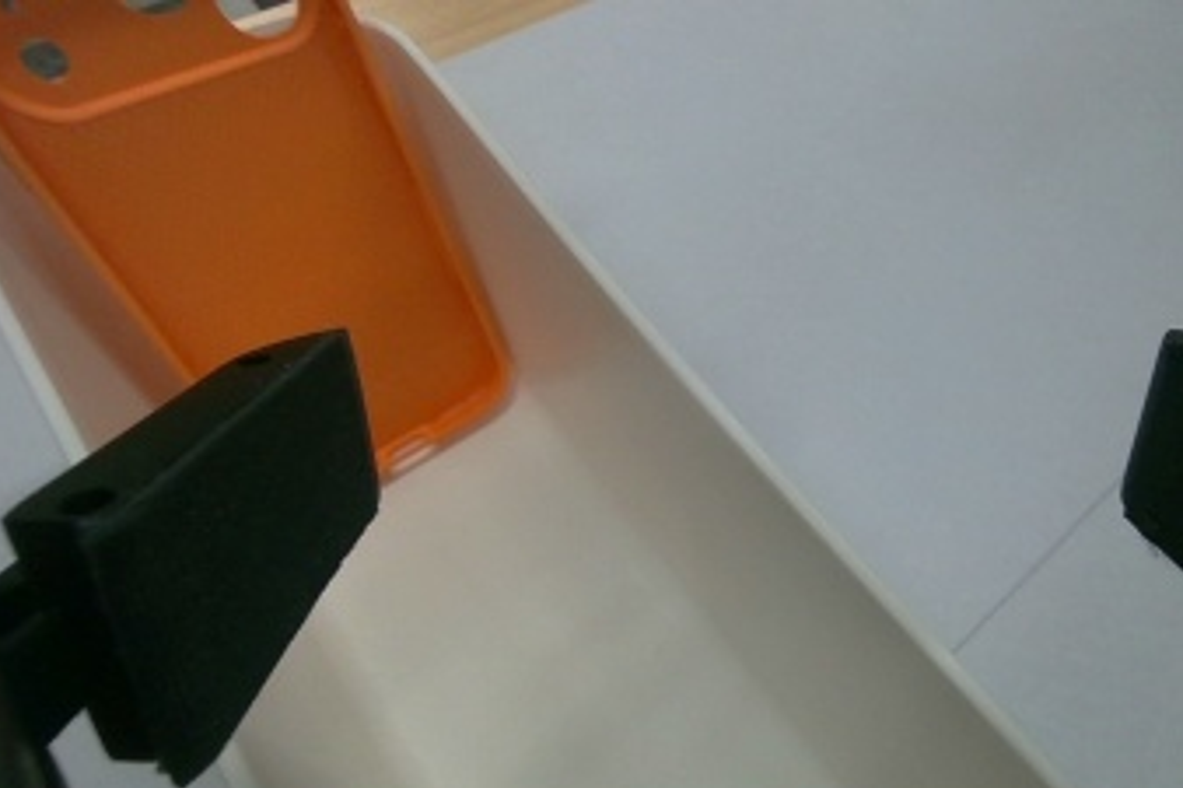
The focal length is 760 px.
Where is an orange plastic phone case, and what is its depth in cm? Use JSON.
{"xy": [201, 141], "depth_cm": 16.9}
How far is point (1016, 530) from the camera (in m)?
0.239
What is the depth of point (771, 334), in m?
0.265
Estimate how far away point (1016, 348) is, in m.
0.274
